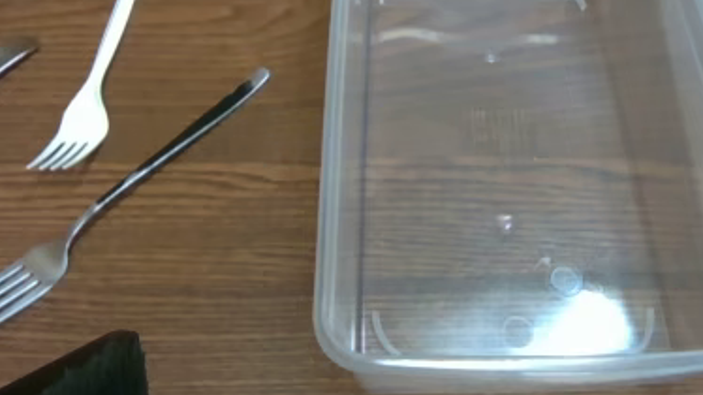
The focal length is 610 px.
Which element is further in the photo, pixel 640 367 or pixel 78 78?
pixel 78 78

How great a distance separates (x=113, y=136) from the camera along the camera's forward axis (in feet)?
1.215

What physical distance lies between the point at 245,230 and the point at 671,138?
0.848 ft

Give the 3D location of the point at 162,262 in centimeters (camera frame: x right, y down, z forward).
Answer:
(-9.4, 3.2, 33.3)

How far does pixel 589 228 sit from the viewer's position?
328 millimetres

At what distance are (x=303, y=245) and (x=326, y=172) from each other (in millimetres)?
100

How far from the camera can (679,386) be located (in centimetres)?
28.8

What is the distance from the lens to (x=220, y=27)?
407 millimetres

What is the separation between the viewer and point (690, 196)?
333 mm

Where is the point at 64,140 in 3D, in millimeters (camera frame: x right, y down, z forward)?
(-159, -33, 369)

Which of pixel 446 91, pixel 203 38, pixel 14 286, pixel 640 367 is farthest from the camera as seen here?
pixel 203 38

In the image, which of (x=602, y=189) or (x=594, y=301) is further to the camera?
(x=602, y=189)

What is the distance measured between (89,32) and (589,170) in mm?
324

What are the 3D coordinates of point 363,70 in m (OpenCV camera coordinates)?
(0.008, -0.080, 0.385)

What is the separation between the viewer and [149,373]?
0.307m

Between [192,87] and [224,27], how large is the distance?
0.051m

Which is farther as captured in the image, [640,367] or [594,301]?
[594,301]

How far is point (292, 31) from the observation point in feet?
1.321

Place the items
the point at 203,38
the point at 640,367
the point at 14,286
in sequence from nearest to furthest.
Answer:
1. the point at 640,367
2. the point at 14,286
3. the point at 203,38

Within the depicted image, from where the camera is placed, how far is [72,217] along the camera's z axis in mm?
348

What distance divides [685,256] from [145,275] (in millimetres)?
286

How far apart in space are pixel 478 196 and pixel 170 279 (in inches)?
6.57

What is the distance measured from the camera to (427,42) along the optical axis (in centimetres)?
39.4
